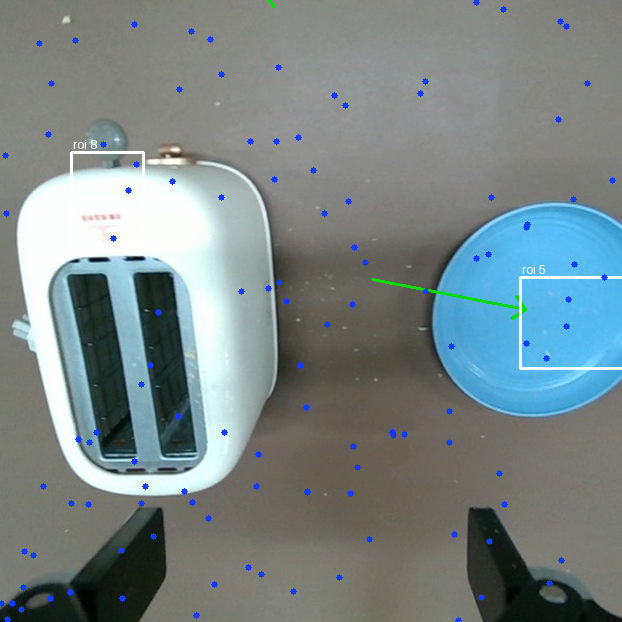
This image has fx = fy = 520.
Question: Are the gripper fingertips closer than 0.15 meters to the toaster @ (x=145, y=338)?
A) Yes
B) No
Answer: B) No

